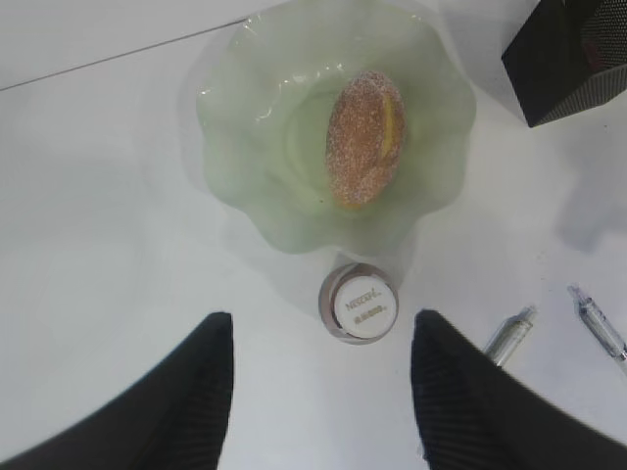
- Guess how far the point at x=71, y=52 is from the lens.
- The point at x=71, y=52 lies at roughly 45.4 cm from the camera.
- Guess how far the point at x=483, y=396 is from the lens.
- The point at x=483, y=396 lies at roughly 8.0 cm from the camera.
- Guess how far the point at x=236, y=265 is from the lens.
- The point at x=236, y=265 lies at roughly 41.8 cm from the camera.
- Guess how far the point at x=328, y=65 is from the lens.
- The point at x=328, y=65 lies at roughly 43.0 cm from the camera.
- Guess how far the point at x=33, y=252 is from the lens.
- The point at x=33, y=252 lies at roughly 42.8 cm from the camera.
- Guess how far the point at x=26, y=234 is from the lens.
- The point at x=26, y=234 lies at roughly 43.1 cm from the camera.
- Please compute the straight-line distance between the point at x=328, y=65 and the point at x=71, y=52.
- The distance of the point at x=328, y=65 from the point at x=71, y=52 is about 24.2 cm.
